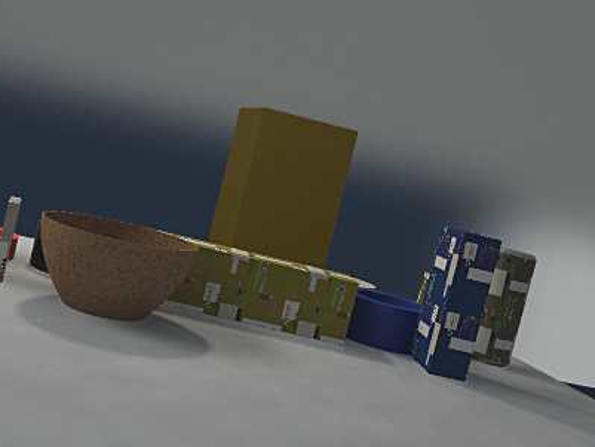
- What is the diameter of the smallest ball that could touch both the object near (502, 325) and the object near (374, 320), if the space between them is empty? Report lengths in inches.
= 2.5
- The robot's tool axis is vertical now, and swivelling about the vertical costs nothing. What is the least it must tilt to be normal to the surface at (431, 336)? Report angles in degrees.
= 89
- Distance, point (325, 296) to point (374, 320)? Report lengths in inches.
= 2.8
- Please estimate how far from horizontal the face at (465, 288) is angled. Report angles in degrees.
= 90
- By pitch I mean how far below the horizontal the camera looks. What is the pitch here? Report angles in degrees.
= 4
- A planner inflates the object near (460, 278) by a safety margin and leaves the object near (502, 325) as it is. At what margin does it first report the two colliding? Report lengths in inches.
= 3.2
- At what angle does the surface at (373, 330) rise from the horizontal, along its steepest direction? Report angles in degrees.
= 90
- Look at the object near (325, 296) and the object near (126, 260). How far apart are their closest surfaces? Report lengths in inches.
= 0.4
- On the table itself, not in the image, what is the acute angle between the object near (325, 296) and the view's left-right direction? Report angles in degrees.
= 7
